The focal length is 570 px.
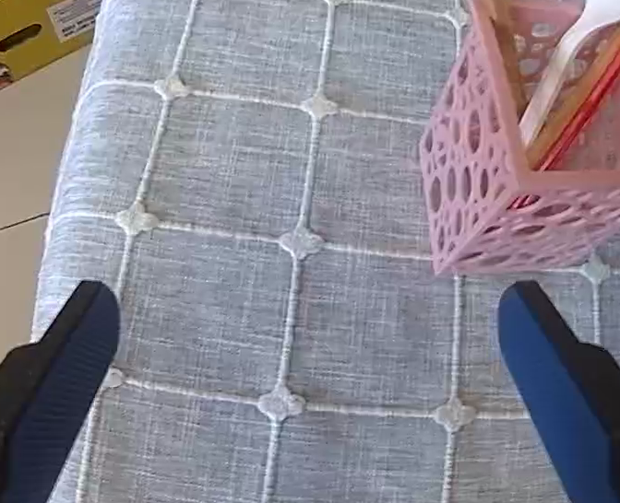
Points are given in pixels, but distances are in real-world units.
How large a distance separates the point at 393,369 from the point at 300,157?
0.103 m

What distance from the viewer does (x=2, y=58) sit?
21.36 inches

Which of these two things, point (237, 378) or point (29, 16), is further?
point (29, 16)

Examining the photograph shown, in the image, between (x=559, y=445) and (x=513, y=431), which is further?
(x=513, y=431)

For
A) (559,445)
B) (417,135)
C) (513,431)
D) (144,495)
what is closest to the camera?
(559,445)

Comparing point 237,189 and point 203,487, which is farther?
point 237,189

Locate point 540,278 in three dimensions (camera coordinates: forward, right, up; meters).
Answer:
(0.249, 0.106, -0.016)

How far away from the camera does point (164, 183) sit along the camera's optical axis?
0.245 m

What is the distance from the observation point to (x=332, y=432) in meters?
0.220

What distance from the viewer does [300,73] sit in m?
0.268

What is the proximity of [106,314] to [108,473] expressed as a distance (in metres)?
0.130

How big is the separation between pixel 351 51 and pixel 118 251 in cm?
15.1

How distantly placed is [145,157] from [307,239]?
0.082m

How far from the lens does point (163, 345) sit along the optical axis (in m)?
0.225

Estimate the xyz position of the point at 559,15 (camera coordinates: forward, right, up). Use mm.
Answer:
(177, 91, 82)

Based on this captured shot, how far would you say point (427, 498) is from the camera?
0.704 feet

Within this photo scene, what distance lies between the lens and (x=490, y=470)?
0.721 ft

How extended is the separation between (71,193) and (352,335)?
0.142m

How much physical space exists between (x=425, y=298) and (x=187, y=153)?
124 mm

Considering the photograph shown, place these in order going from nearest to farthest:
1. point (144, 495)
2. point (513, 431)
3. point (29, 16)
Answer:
point (144, 495) < point (513, 431) < point (29, 16)

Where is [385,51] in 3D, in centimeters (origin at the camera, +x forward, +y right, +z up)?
(27.6, 3.9, 10.2)

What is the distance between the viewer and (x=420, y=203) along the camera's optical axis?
254 millimetres

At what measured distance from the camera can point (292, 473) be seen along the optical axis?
0.214 m
